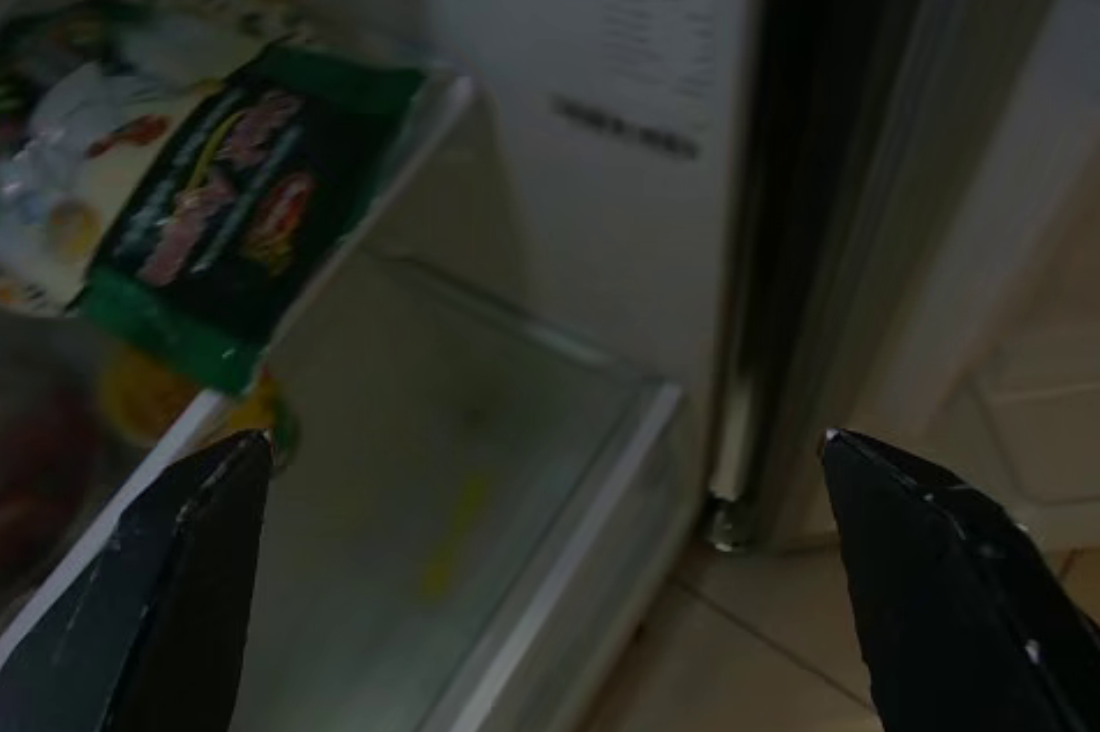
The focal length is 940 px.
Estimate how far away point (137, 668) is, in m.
0.069
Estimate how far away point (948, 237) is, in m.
0.410
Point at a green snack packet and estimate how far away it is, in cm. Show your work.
Pixel: (262, 181)
Opposite edges: (149, 350), (343, 58)
Span in pixels = √((343 - 149)² + (350 - 58)²) = 351 px
Physical span ≈ 17.6 cm
Depth = focal length · physical span / span in pixels = 940 · 17.6 / 351 = 47.1 cm
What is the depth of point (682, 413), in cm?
64.7
